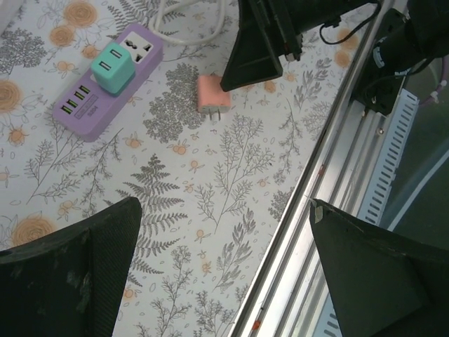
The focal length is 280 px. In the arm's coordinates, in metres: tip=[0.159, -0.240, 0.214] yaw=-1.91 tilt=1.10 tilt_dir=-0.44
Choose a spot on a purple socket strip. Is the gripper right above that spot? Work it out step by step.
Purple socket strip: at (97, 108)
Where the gripper would land: (192, 218)
Gap right in the image ≈ -0.118 m
Gap up in the image ≈ 0.123 m
Image right, in the arm's axes = (cos(yaw), sin(yaw)) = (cos(-1.91), sin(-1.91)) = (-0.333, -0.943)
Image up, in the arm's axes = (-sin(yaw), cos(yaw)) = (0.943, -0.333)
Move = gap right * image right + gap up * image up = -0.118 * (-0.333, -0.943) + 0.123 * (0.943, -0.333) = (0.155, 0.070) m
New position = tip + move = (0.159, -0.240) + (0.155, 0.070) = (0.314, -0.170) m
Length of the move = sqrt(0.155^2 + 0.070^2) = 0.170 m
Lined up (within 0.02 m)? 0.170 >= 0.02, so no
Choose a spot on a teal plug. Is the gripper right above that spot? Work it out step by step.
Teal plug: at (113, 68)
Where the gripper would land: (192, 218)
Gap right in the image ≈ -0.094 m
Gap up in the image ≈ 0.149 m
Image right, in the arm's axes = (cos(yaw), sin(yaw)) = (cos(-1.91), sin(-1.91)) = (-0.333, -0.943)
Image up, in the arm's axes = (-sin(yaw), cos(yaw)) = (0.943, -0.333)
Move = gap right * image right + gap up * image up = -0.094 * (-0.333, -0.943) + 0.149 * (0.943, -0.333) = (0.172, 0.039) m
New position = tip + move = (0.159, -0.240) + (0.172, 0.039) = (0.331, -0.201) m
Length of the move = sqrt(0.172^2 + 0.039^2) = 0.176 m
Lined up (within 0.02 m)? 0.176 >= 0.02, so no
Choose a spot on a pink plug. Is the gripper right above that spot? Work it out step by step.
Pink plug: at (214, 101)
Where the gripper would land: (192, 218)
Gap right in the image ≈ 0.021 m
Gap up in the image ≈ 0.148 m
Image right, in the arm's axes = (cos(yaw), sin(yaw)) = (cos(-1.91), sin(-1.91)) = (-0.333, -0.943)
Image up, in the arm's axes = (-sin(yaw), cos(yaw)) = (0.943, -0.333)
Move = gap right * image right + gap up * image up = 0.021 * (-0.333, -0.943) + 0.148 * (0.943, -0.333) = (0.133, -0.069) m
New position = tip + move = (0.159, -0.240) + (0.133, -0.069) = (0.292, -0.309) m
Length of the move = sqrt(0.133^2 + (-0.069)^2) = 0.150 m
Lined up (within 0.02 m)? 0.150 >= 0.02, so no
